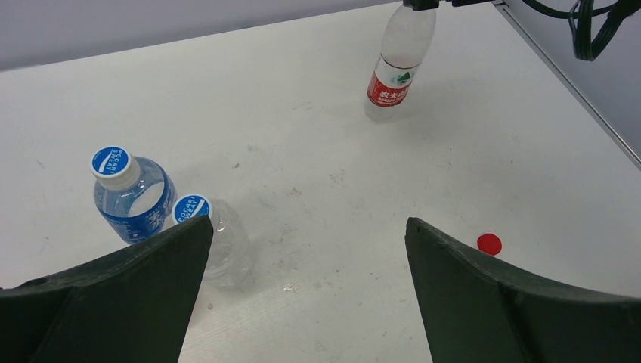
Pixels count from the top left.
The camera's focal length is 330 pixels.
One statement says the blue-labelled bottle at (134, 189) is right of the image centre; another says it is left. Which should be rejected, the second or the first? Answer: the first
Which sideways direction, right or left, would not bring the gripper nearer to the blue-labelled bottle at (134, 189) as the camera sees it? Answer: right
